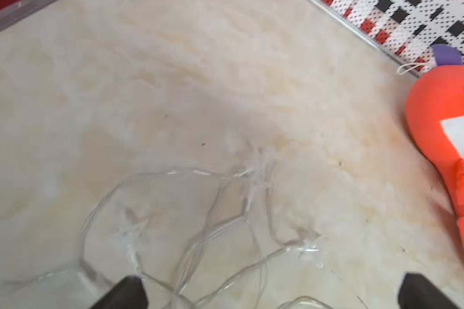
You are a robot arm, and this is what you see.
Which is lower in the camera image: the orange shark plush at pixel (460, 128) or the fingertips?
the fingertips
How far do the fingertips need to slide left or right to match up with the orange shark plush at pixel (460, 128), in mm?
right by 197mm
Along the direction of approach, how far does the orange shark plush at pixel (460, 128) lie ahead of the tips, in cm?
21.0cm
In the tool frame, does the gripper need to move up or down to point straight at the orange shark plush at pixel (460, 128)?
down
